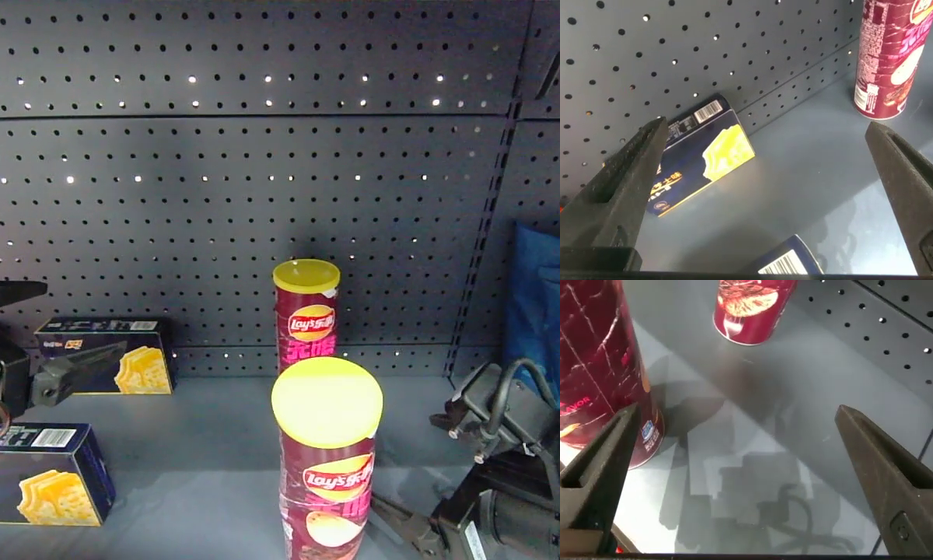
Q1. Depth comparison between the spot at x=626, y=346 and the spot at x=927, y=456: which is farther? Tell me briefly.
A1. The spot at x=927, y=456, I'd say.

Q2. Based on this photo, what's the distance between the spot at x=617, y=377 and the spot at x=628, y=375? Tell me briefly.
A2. About 7 mm, straight-line.

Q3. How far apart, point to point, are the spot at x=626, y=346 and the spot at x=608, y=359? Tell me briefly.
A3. Somewhere around 10 mm.

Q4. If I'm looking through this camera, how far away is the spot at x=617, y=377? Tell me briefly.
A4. Approximately 106 mm.

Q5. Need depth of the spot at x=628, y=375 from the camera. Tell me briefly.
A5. Roughly 112 mm.

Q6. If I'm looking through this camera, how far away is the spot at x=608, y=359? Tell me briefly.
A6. Depth: 94 mm.

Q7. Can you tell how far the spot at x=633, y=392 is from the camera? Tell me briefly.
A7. 122 mm, roughly.

